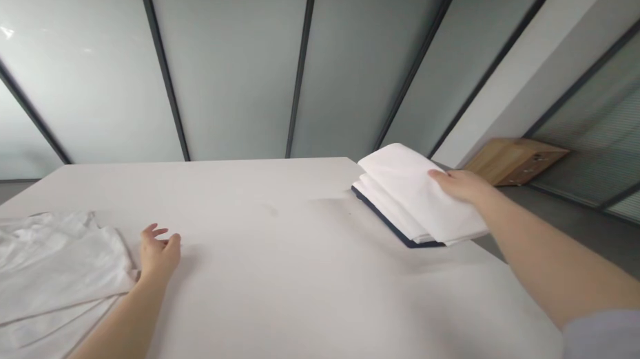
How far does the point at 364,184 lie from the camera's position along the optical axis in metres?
0.724

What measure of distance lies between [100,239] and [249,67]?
1.762 m

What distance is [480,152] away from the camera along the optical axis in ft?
9.798

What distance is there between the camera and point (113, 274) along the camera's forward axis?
0.298 metres

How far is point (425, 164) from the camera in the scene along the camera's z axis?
1.773 ft

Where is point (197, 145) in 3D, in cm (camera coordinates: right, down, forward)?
(-111.4, -41.8, 179.4)

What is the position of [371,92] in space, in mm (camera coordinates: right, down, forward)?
(411, -1003, 2104)

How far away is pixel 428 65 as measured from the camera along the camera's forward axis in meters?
2.147

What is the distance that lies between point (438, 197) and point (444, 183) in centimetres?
3.8

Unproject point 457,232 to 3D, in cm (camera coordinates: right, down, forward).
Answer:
(24.3, 13.1, 45.6)

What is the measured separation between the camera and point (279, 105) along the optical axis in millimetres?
1859

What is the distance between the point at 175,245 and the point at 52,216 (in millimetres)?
405

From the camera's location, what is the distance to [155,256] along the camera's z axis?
1.000ft

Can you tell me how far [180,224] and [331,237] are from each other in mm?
384

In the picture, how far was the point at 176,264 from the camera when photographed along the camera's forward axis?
0.328m

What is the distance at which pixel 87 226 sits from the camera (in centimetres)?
39.0

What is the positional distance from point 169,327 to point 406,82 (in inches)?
101.43
